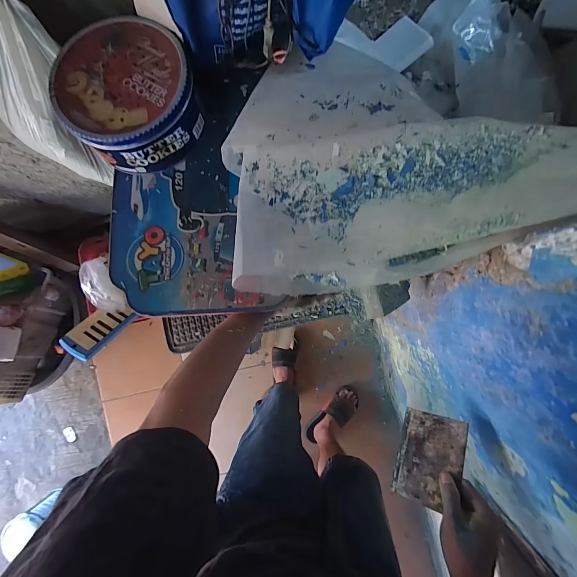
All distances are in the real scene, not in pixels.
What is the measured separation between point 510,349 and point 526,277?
10.1cm

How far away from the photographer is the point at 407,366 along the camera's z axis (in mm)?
875

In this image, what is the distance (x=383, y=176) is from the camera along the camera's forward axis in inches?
12.32

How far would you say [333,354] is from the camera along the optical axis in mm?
1268

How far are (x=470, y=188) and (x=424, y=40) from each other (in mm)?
504

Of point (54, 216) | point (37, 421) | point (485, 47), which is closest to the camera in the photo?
point (485, 47)

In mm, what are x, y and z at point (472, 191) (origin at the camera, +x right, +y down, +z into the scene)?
(167, -88, 281)

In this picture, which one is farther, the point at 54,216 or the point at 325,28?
the point at 54,216

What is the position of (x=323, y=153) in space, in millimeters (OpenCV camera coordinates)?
(37, -144, 330)

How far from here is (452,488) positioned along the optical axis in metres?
0.400

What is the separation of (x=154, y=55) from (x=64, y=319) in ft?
3.553

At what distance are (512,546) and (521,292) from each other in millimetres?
463

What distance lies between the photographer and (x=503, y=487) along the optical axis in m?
0.463

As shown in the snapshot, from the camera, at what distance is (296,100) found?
39.0 centimetres

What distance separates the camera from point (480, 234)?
0.264 meters

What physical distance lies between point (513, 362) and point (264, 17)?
1.660 feet

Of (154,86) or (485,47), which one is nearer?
(154,86)

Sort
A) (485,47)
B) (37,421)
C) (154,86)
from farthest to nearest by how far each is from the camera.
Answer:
(37,421) > (485,47) > (154,86)

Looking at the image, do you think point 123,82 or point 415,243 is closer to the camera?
point 415,243

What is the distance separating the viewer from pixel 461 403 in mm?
529

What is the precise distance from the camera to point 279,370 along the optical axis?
121.1 cm

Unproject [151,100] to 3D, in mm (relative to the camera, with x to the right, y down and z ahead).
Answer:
(-184, -252, 411)

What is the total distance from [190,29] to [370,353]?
1.140 metres
